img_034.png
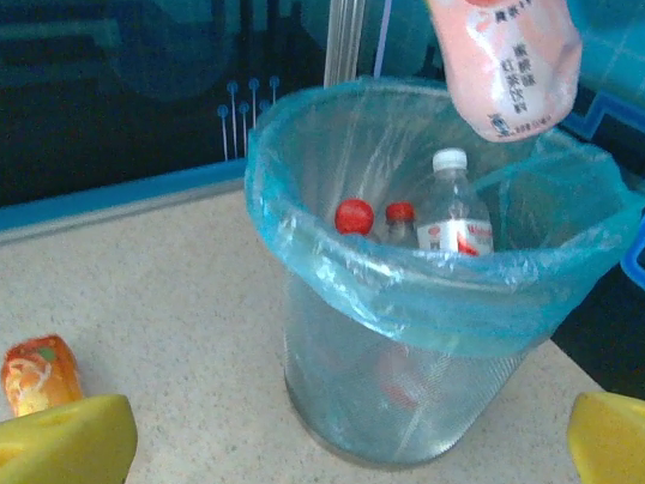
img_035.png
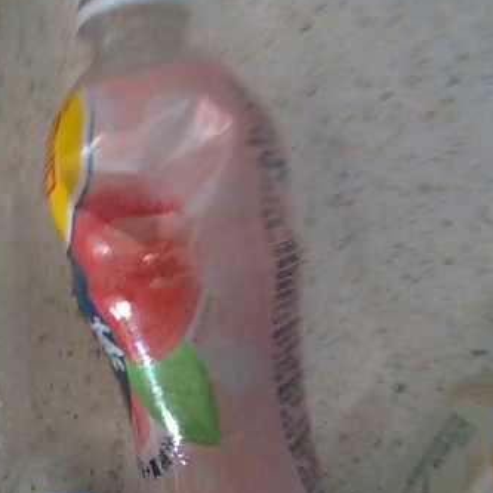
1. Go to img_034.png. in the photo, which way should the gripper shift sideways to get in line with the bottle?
right
